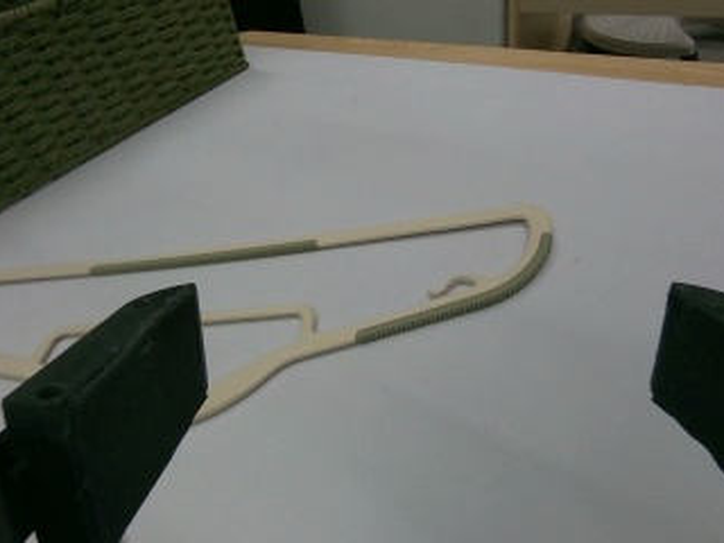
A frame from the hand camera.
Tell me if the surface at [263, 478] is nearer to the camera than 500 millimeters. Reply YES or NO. YES
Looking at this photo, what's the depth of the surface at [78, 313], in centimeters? About 29 centimeters
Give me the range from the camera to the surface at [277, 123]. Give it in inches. About 17 inches
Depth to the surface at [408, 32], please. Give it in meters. About 1.60 meters
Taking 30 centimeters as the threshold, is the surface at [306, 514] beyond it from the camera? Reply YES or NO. NO
